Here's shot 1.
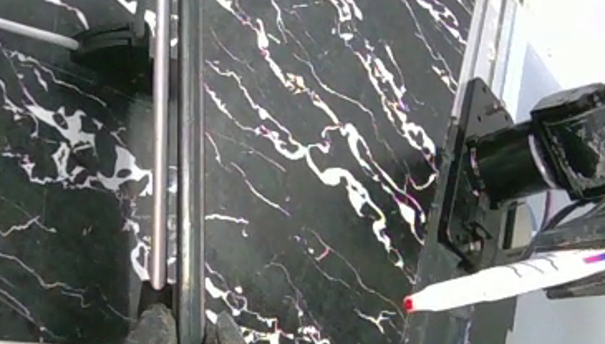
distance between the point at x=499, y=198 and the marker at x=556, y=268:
0.407 meters.
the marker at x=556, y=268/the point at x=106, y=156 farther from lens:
The point at x=106, y=156.
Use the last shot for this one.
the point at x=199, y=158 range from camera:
0.146 meters.
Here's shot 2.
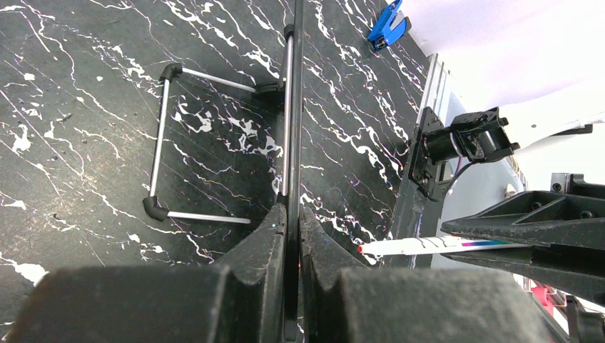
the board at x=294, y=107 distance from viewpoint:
0.151 meters.
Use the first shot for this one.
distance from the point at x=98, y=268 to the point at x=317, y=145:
0.208 meters.
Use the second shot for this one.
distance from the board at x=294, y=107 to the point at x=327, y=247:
0.082 meters.
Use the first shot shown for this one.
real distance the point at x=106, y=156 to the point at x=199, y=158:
0.235 meters.
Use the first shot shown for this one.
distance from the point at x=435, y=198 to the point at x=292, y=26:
0.184 meters.
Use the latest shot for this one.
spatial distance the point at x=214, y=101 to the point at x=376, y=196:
0.283 meters.
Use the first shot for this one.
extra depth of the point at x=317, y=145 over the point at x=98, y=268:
0.164 meters.
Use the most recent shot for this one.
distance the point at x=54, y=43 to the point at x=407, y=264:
0.518 meters.
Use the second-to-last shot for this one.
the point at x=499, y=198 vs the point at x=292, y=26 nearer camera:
The point at x=292, y=26.
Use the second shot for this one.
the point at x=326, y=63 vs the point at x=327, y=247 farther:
The point at x=326, y=63.
